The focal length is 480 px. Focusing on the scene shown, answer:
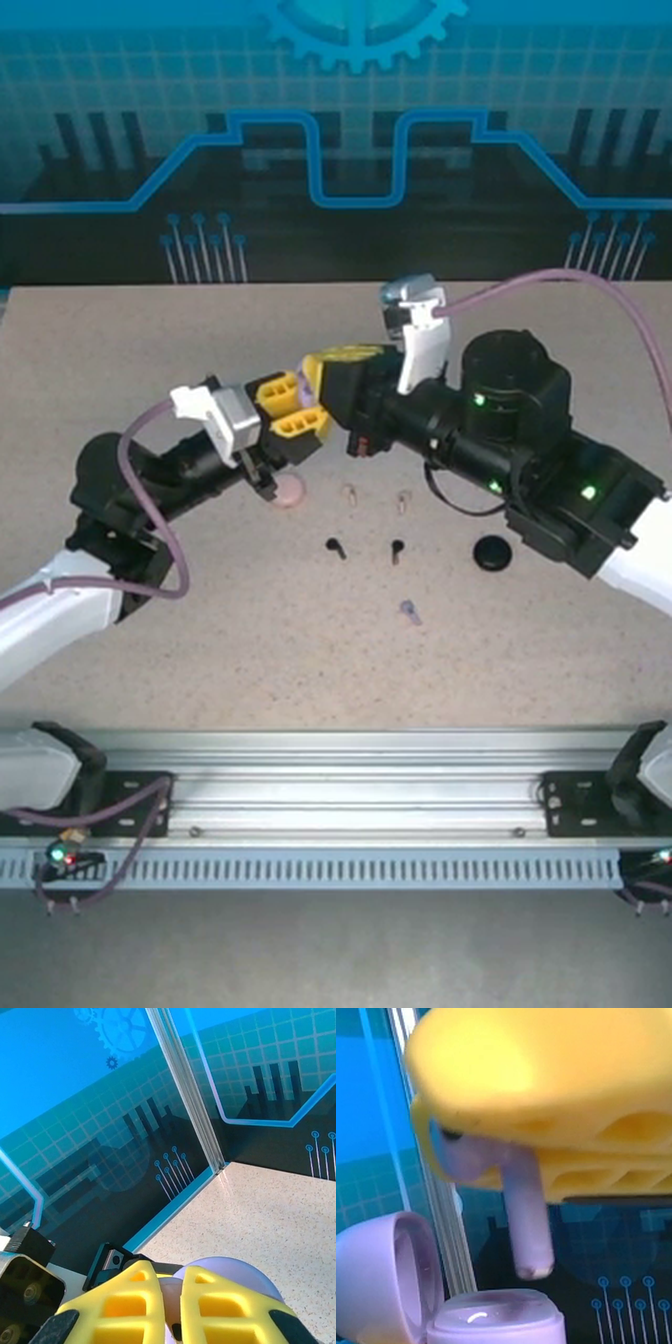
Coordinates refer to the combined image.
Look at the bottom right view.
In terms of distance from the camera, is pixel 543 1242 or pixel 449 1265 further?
pixel 449 1265

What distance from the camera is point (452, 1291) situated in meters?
0.886

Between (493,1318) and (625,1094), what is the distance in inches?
1.32

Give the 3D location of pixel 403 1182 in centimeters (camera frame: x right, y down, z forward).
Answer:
(-17.3, 1.1, 82.2)

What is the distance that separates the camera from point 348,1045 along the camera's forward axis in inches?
29.78

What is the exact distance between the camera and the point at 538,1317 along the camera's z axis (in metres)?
0.064

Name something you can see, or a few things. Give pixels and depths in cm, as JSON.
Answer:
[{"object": "lavender earbud", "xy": [524, 1217], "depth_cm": 7.3}]

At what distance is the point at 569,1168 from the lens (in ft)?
0.260

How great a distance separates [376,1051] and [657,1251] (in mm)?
555

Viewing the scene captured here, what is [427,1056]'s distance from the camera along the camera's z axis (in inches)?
2.53

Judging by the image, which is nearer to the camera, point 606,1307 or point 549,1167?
point 549,1167

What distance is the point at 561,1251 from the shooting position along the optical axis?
803 millimetres

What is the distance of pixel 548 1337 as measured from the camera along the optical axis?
62mm

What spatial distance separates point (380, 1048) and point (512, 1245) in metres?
0.804

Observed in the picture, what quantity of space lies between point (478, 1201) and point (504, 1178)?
0.790 metres

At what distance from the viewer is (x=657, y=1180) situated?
9.1 centimetres

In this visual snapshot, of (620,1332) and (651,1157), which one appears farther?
(620,1332)

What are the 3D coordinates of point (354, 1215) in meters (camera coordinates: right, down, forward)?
(-0.226, 0.060, 0.723)
